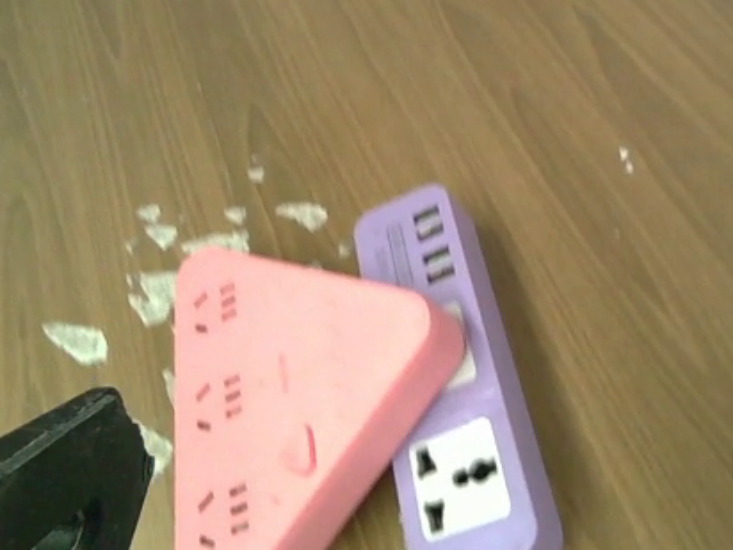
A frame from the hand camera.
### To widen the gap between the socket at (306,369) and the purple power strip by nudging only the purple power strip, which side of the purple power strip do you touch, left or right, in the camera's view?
left

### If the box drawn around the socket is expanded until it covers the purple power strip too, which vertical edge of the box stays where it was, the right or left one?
left

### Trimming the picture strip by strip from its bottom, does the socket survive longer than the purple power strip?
yes

